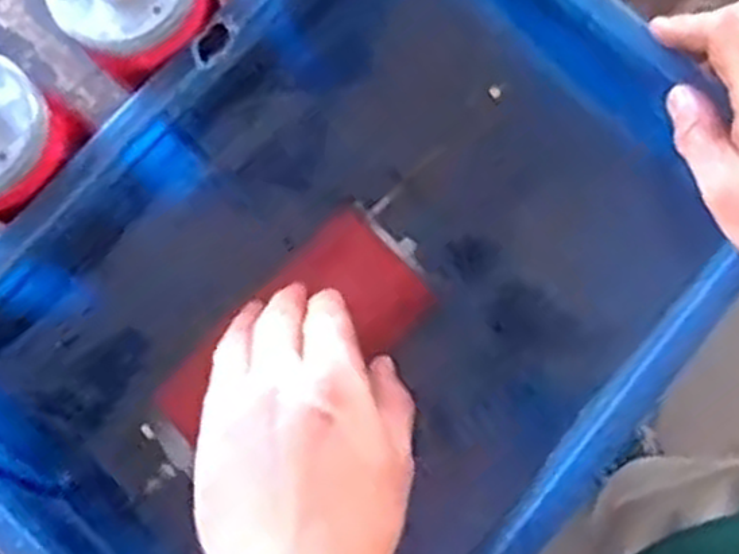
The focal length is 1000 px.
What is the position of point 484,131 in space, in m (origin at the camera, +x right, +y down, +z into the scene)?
(0.074, -0.093, 0.623)

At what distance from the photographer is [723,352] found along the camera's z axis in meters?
1.40

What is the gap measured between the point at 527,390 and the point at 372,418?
24.6 cm

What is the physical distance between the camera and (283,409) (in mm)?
417

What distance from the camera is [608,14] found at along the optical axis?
1.634ft

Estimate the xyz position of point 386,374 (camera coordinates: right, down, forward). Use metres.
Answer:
(0.009, 0.045, 0.483)

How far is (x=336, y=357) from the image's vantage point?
43.4 cm

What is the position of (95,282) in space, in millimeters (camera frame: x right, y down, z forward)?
(-152, 2, 570)

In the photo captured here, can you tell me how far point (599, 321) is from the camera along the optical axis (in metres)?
0.65

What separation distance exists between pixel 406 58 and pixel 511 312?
0.587ft

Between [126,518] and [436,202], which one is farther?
[436,202]

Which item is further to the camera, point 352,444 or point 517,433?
point 517,433

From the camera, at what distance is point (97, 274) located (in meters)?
0.57

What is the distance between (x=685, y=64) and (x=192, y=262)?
1.001 feet

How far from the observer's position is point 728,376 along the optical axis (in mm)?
1392

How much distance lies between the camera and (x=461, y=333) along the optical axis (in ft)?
2.14

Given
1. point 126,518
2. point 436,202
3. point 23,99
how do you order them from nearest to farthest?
1. point 23,99
2. point 126,518
3. point 436,202

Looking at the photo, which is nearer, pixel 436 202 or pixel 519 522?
pixel 519 522

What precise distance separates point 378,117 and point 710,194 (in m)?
0.23

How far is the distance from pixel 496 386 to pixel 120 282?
24.6cm

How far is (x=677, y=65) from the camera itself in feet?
1.60

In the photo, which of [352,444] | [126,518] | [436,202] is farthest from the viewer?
[436,202]

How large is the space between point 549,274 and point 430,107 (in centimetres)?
13.5
